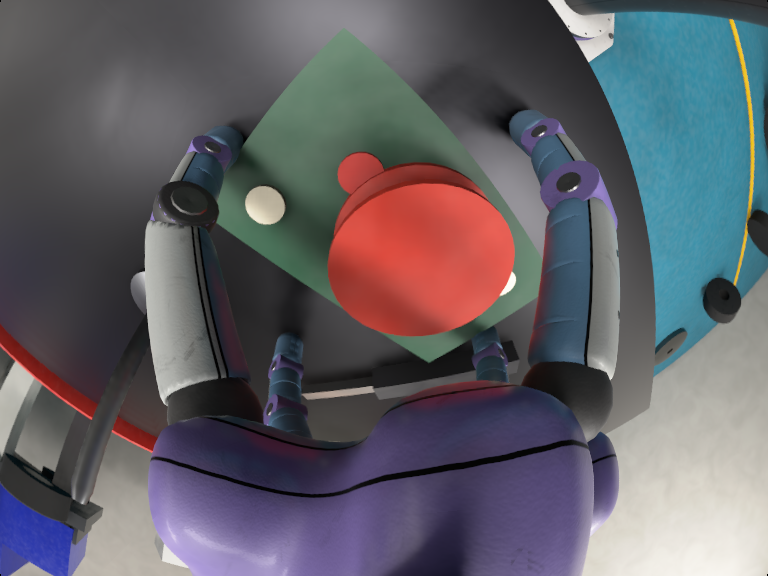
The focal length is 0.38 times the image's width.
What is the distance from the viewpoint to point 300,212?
0.467 feet

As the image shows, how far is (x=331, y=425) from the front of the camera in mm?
350

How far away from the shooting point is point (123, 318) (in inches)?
8.26

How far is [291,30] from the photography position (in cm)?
9.0

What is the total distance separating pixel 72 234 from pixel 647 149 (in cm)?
181.5

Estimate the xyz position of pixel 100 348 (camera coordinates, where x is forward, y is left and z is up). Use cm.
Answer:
(24.8, 38.2, -8.1)

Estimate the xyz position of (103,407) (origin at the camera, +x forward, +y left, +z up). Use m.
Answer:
(0.109, 0.177, -0.075)

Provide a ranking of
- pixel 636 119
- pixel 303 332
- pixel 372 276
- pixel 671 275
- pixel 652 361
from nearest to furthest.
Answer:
pixel 372 276, pixel 303 332, pixel 652 361, pixel 636 119, pixel 671 275

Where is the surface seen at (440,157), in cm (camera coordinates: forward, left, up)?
(12.6, -2.7, 6.2)

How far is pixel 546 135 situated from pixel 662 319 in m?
3.00

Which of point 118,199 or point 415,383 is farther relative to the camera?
point 415,383

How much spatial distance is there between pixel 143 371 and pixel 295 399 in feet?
0.94

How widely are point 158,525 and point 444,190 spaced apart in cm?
12.9

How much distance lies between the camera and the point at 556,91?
108 mm

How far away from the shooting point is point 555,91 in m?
0.11

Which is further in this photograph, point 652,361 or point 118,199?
point 652,361

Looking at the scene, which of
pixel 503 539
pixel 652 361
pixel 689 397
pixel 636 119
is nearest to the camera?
pixel 503 539

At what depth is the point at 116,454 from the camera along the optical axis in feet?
6.74

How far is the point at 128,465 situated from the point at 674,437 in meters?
6.93

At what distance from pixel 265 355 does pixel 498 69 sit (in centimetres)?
27.2

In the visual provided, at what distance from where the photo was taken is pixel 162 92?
97 mm

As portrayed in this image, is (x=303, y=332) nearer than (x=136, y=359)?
No

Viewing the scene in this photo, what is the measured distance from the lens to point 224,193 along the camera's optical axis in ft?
0.43
